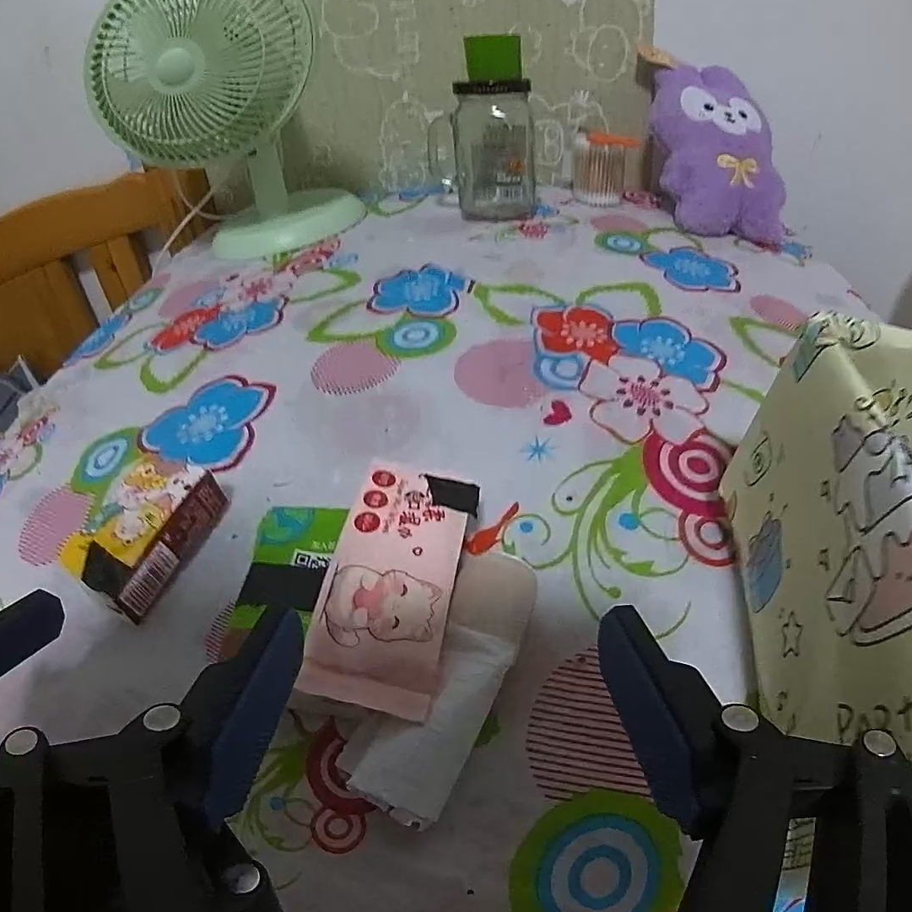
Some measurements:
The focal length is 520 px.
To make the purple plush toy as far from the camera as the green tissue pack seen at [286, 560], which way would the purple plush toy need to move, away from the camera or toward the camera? toward the camera
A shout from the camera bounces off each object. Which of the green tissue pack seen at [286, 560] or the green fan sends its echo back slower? the green fan
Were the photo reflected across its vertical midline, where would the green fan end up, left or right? right
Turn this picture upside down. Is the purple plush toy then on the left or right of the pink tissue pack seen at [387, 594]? left
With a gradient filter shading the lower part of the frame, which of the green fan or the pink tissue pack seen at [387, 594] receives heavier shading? the pink tissue pack
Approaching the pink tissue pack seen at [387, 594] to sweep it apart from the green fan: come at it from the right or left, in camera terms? left
